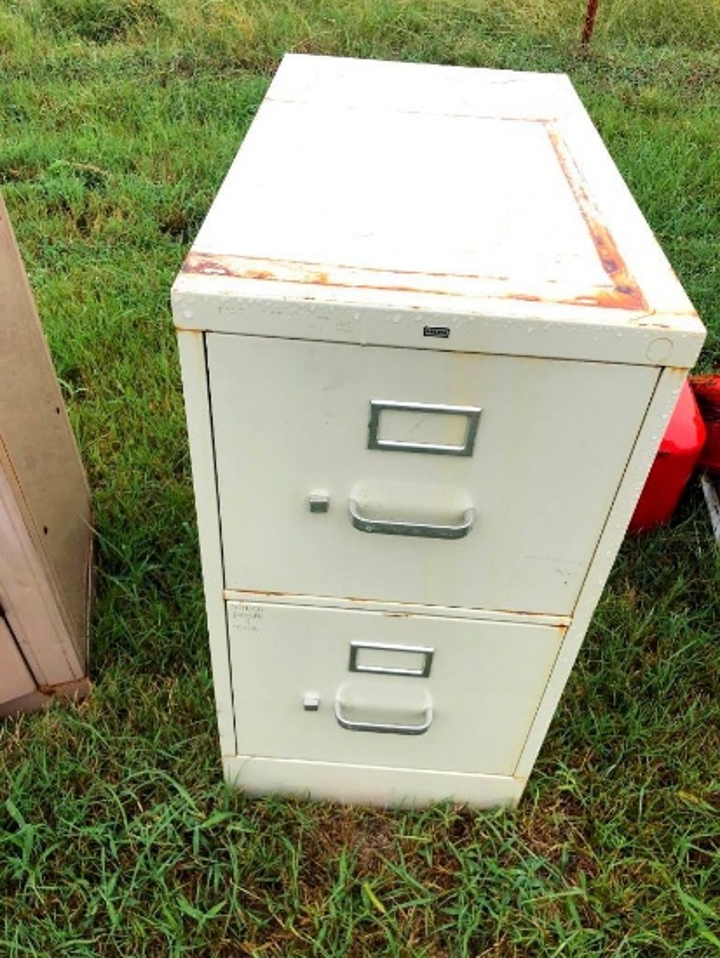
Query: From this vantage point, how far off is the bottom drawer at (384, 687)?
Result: ~137 centimeters
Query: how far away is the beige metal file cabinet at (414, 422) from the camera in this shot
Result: ~112 centimeters
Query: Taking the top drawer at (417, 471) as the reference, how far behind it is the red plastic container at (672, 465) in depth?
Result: ~63 centimeters
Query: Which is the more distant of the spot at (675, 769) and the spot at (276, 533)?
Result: The spot at (675, 769)
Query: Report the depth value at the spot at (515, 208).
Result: ~120 centimeters
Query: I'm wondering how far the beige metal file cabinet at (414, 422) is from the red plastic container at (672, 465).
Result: ~77 centimeters
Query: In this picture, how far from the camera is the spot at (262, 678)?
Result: ~136 centimeters
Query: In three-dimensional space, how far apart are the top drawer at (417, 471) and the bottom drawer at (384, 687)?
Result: ~32 centimeters
